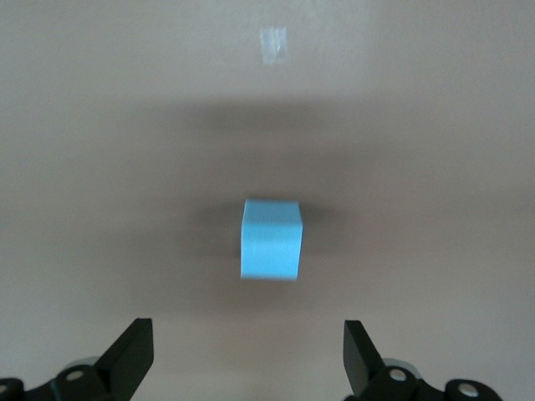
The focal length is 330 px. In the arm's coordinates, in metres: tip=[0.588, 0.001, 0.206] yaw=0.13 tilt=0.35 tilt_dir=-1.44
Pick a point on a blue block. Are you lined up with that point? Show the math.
Blue block: pixel (272, 225)
Spot straight below the gripper: (259, 179)
Gap right in the picture ≈ 0.012 m
Gap up in the picture ≈ -0.028 m
Picture right, in the arm's axes = (cos(yaw), sin(yaw)) = (cos(0.13), sin(0.13)) = (0.992, 0.130)
Picture up, in the arm's axes = (-sin(yaw), cos(yaw)) = (-0.130, 0.992)
Move = gap right × picture right + gap up × picture up = 0.012 × (0.992, 0.130) + (-0.028) × (-0.130, 0.992) = (0.016, -0.026) m
Target = tip + move = (0.588, 0.001) + (0.016, -0.026) = (0.604, -0.025) m
Length of the move = √(0.016² + (-0.026)²) = 0.031 m
Lined up (within 0.02 m)? 0.031 ≥ 0.02, so no
